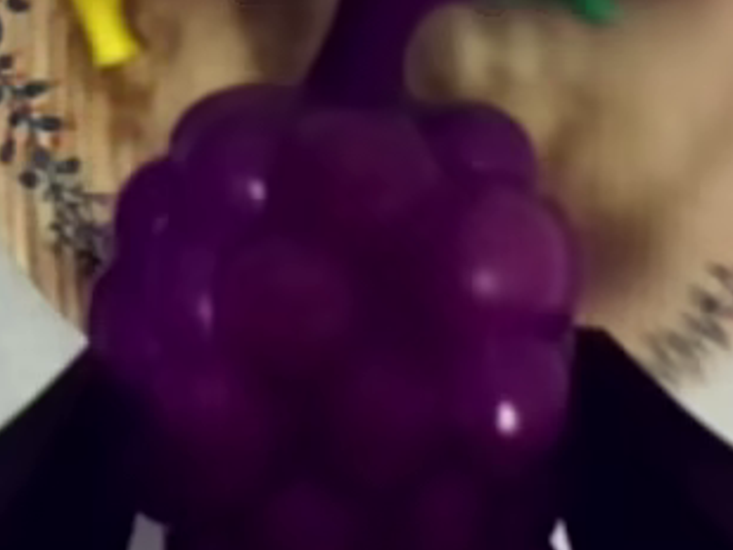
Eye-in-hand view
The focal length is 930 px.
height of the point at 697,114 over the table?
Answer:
~0.000 meters
